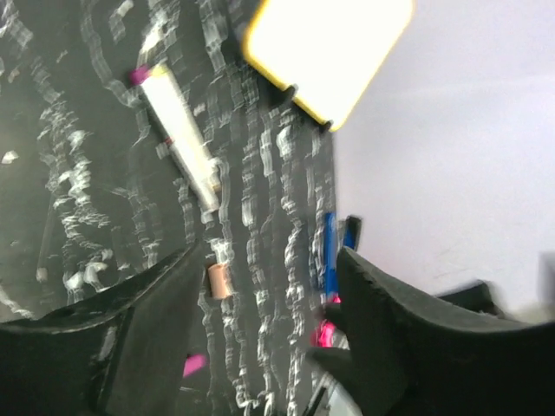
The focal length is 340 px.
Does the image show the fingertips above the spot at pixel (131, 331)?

yes

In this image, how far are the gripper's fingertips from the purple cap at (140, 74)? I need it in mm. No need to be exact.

161

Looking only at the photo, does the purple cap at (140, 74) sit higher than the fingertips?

yes

